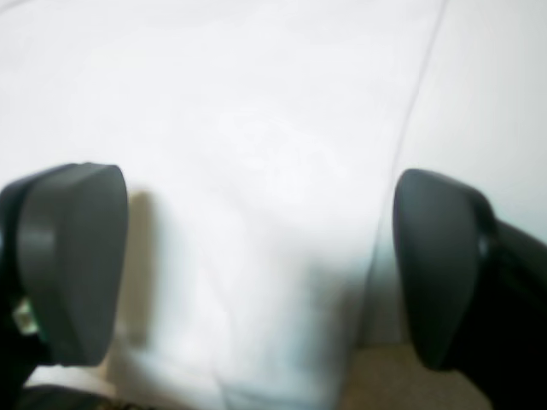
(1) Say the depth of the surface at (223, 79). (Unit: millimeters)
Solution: about 139 mm
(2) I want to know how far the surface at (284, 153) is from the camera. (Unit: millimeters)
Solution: about 134 mm
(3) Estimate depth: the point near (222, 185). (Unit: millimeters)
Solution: about 138 mm
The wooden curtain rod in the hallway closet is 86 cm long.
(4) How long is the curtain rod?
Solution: The curtain rod is 86 cm long.
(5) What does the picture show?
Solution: A blurry close-up of what looks like white cloth, with a dark gripper pad on each side.
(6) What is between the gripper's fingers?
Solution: White, cloth-like material
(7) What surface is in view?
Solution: A pale surface, with brownish areas at the bottom
